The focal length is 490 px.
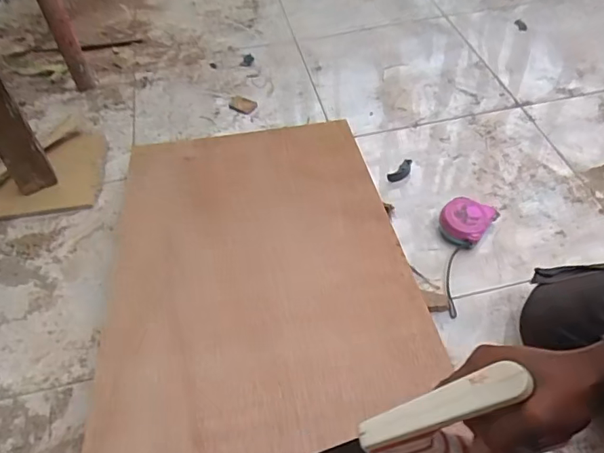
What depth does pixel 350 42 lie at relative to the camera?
1220 mm

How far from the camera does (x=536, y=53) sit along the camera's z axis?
3.789ft

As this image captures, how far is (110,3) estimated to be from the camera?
54.44 inches

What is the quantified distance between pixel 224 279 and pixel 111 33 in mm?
934

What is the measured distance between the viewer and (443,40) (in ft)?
4.01

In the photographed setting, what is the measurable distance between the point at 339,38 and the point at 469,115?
0.41 metres

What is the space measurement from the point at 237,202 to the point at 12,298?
38.6cm

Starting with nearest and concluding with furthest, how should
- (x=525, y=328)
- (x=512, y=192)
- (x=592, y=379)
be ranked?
1. (x=592, y=379)
2. (x=525, y=328)
3. (x=512, y=192)

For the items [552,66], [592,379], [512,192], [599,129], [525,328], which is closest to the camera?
[592,379]

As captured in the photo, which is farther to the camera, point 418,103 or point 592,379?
point 418,103

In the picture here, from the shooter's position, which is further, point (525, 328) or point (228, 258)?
point (228, 258)

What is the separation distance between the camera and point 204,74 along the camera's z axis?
3.821 feet

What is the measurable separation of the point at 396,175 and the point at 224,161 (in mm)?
313

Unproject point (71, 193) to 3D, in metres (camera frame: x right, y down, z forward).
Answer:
(-0.418, -0.060, 0.903)

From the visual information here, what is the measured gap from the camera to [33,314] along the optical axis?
764 mm

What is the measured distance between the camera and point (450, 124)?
1.00 m

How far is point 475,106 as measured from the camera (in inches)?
40.72

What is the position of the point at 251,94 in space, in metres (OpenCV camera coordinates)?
(-0.112, -0.291, 1.092)

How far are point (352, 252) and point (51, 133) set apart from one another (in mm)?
690

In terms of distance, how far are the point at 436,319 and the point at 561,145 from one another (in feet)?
1.58

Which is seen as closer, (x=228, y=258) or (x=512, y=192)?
(x=228, y=258)

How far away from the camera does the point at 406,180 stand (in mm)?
895

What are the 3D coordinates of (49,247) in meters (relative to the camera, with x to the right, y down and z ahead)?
(-0.429, 0.035, 0.847)
